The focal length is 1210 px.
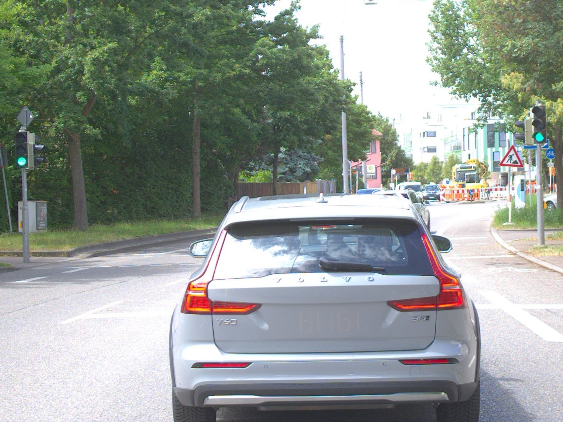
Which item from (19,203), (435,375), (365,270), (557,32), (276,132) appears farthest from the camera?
(276,132)

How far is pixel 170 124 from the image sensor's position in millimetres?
53167

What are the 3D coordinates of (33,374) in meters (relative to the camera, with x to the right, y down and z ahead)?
(-2.18, 1.42, 10.61)

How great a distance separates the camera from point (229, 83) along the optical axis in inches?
1851

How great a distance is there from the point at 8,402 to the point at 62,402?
45 centimetres

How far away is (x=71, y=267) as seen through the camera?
91.5 feet

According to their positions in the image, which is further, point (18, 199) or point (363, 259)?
point (18, 199)

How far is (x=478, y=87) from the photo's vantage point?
39.2m

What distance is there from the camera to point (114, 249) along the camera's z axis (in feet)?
113

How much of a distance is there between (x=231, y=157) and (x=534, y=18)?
37808 millimetres

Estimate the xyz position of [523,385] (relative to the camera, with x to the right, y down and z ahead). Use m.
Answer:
(1.86, 1.33, 9.25)

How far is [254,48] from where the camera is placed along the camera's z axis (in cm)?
4993

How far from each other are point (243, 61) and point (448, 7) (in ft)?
31.5

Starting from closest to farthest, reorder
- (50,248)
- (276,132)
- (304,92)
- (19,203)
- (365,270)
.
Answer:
(365,270) < (50,248) < (19,203) < (304,92) < (276,132)

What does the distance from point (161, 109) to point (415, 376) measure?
44844 millimetres

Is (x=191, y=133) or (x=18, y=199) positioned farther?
(x=191, y=133)

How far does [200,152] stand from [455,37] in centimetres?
2002

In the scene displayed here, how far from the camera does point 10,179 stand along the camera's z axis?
4378 cm

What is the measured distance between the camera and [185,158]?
5694cm

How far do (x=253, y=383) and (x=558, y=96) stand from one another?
27759 mm

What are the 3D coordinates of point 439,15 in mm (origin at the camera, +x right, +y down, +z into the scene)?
(5262, -6484, 40135)

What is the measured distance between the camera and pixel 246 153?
6129cm

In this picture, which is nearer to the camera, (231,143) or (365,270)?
(365,270)
